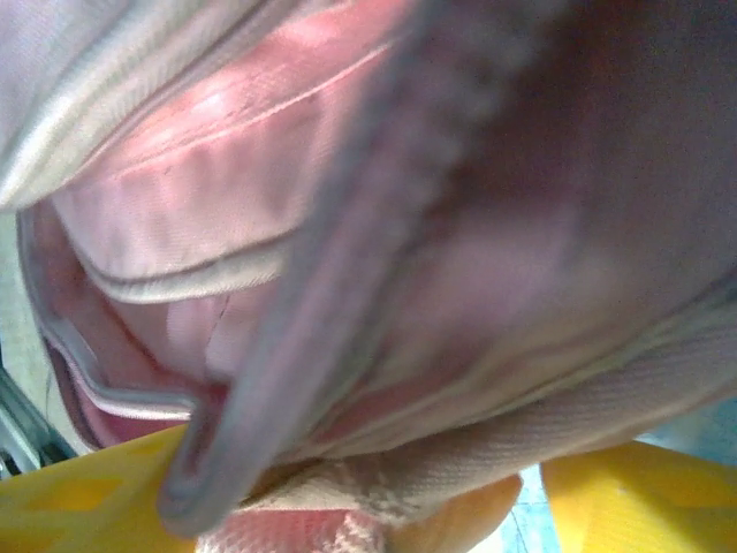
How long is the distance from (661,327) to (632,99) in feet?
0.117

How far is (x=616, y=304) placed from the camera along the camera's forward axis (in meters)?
0.067

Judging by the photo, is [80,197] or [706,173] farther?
[80,197]

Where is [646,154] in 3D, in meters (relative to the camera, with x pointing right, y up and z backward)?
(0.042, 0.019, -0.069)

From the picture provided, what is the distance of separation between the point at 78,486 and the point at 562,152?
9.4 centimetres

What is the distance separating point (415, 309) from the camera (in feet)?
0.233

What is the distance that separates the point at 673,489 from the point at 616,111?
5.8 centimetres

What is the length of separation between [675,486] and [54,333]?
183mm

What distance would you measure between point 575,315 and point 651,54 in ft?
0.140

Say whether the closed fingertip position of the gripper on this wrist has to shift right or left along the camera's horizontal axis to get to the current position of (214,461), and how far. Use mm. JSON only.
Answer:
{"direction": "left", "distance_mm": 26}

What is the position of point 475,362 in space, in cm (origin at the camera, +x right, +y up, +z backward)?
(1.6, -1.2, -6.9)

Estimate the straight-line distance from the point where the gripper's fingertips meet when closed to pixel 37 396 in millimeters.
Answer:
474

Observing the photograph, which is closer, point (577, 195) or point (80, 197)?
point (577, 195)

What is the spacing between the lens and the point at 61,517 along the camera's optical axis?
6.0cm

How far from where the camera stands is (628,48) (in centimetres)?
7.0

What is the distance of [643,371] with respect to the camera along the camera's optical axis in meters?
0.069

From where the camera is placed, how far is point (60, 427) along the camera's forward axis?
0.399 meters

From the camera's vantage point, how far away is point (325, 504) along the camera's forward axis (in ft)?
0.253

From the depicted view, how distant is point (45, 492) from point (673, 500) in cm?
9.2

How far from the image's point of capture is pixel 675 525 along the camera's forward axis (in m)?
0.056

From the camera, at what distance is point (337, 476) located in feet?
0.248

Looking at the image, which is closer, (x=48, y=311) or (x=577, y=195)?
(x=577, y=195)

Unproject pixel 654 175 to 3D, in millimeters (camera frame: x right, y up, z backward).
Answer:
(43, 16, -68)

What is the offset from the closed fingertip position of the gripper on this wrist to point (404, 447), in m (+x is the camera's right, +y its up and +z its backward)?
(0.004, 0.007, 0.017)

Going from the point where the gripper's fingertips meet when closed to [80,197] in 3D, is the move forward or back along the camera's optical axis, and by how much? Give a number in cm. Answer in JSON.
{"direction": "forward", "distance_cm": 5.8}
